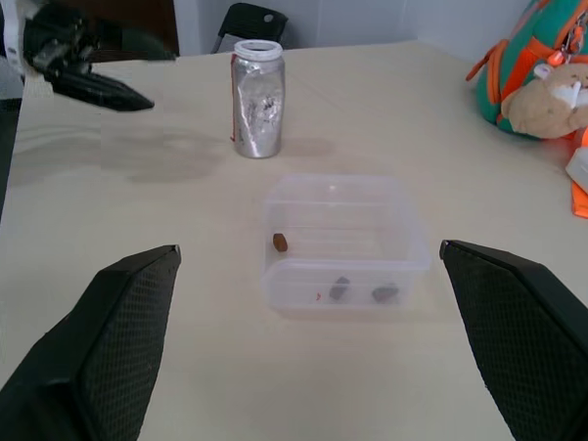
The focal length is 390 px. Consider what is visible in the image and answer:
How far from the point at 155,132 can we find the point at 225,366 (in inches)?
12.13

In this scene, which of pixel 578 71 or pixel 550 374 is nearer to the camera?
pixel 550 374

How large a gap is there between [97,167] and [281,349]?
26.6 cm

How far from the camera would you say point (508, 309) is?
7.4 centimetres

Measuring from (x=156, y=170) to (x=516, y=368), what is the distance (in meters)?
0.356

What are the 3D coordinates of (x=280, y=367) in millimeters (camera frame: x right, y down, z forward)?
(-8, 83, 218)

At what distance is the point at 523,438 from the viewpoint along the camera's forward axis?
69 millimetres

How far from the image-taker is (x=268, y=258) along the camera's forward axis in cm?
28.7

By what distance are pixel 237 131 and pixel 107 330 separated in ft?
1.153

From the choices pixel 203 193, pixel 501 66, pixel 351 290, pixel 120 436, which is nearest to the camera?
pixel 120 436

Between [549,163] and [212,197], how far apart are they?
1.201ft

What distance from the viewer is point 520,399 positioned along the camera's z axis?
71mm

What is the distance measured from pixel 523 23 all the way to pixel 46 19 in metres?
0.526

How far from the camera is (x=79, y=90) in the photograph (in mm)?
290

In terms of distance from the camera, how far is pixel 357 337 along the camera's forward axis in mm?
238

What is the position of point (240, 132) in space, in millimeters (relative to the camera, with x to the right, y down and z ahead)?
(-55, -89, 390)

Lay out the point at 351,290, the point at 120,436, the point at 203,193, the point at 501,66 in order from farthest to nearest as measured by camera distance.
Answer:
the point at 501,66 > the point at 203,193 > the point at 351,290 > the point at 120,436

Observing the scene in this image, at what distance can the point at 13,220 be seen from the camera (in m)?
0.304

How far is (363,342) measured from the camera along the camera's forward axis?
0.772 feet

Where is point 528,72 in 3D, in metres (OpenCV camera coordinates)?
(0.266, -0.168, 0.441)

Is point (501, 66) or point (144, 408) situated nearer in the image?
point (144, 408)

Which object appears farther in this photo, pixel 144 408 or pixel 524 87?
pixel 524 87

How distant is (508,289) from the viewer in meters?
0.075
